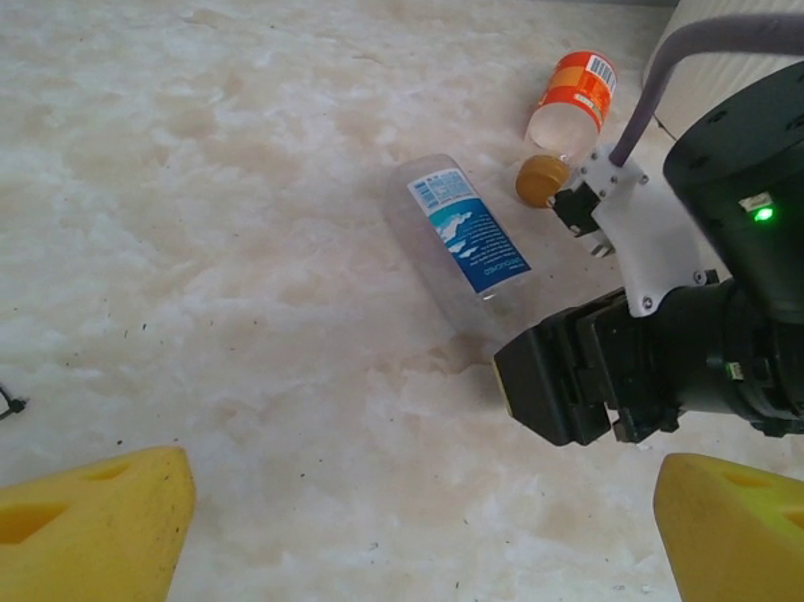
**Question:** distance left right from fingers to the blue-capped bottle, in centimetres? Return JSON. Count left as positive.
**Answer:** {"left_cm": -3.2}

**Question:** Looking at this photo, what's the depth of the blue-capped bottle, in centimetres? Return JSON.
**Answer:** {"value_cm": 31.4}

